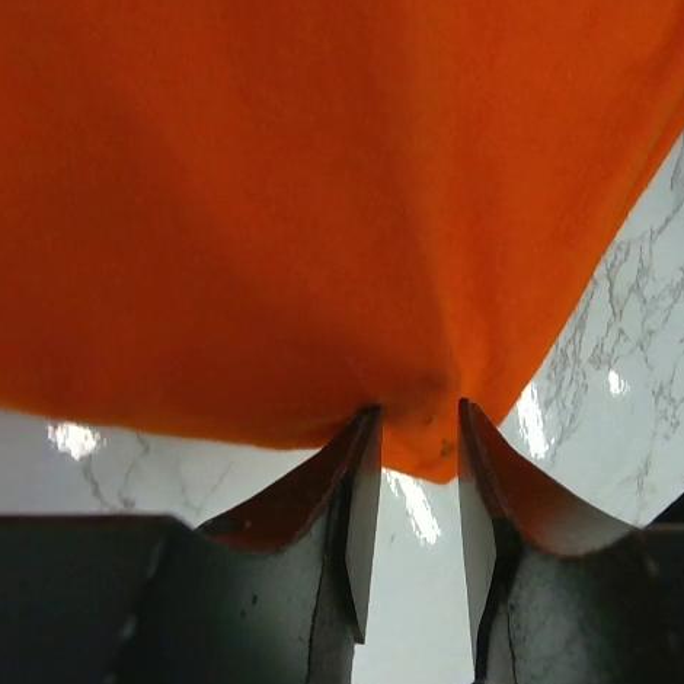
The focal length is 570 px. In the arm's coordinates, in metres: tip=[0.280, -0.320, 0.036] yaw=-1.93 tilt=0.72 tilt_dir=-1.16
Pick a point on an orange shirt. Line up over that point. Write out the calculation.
Orange shirt: at (313, 185)
Where the gripper would land: (396, 402)
Offset right in the picture ≈ -0.018 m
Offset up in the picture ≈ 0.059 m
Picture right, in the arm's axes = (cos(yaw), sin(yaw)) = (cos(-1.93), sin(-1.93)) = (-0.352, -0.936)
Picture up, in the arm's axes = (-sin(yaw), cos(yaw)) = (0.936, -0.352)
Move = offset right × picture right + offset up × picture up = -0.018 × (-0.352, -0.936) + 0.059 × (0.936, -0.352) = (0.062, -0.004) m
Target = tip + move = (0.280, -0.320) + (0.062, -0.004) = (0.342, -0.324) m
Length of the move = √(0.062² + (-0.004)²) = 0.062 m
Lined up before the move (within 0.02 m)? 0.062 ≥ 0.02, so no
